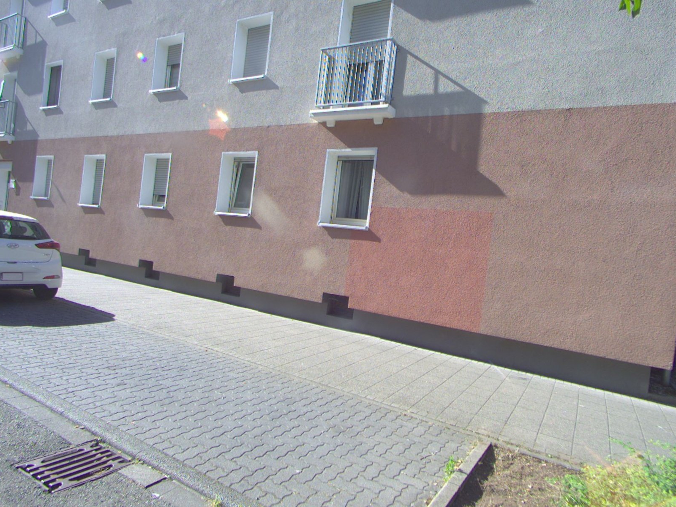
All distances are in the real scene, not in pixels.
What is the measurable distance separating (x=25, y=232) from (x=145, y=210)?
3.58 metres

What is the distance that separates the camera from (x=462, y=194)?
21.4 feet

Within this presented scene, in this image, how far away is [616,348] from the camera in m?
5.26

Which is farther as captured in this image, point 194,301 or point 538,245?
point 194,301

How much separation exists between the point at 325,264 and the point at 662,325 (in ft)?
17.0

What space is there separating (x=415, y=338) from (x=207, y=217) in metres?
5.46

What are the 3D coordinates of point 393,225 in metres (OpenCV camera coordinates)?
(0.96, -0.46, 7.14)

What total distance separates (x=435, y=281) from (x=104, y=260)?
30.9ft

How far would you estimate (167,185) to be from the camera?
1044 cm

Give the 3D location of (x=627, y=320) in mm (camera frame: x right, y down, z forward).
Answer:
(3787, 850, 5228)

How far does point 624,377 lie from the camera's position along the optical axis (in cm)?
534

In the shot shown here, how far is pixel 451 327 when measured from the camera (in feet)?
21.2

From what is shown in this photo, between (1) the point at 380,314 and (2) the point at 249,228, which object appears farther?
(2) the point at 249,228

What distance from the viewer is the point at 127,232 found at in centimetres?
1124

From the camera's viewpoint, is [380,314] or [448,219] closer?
[448,219]

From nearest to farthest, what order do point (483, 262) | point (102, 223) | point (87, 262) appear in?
1. point (483, 262)
2. point (102, 223)
3. point (87, 262)

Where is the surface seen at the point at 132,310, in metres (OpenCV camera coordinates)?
(-3.68, 0.99, 7.68)

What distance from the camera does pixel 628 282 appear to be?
207 inches

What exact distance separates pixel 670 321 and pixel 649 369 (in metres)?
0.68

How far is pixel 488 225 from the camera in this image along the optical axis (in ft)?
20.5

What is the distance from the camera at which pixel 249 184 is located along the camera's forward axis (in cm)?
1011

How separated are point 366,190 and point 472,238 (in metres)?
2.60

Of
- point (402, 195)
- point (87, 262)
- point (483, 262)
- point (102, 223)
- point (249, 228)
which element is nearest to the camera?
point (483, 262)
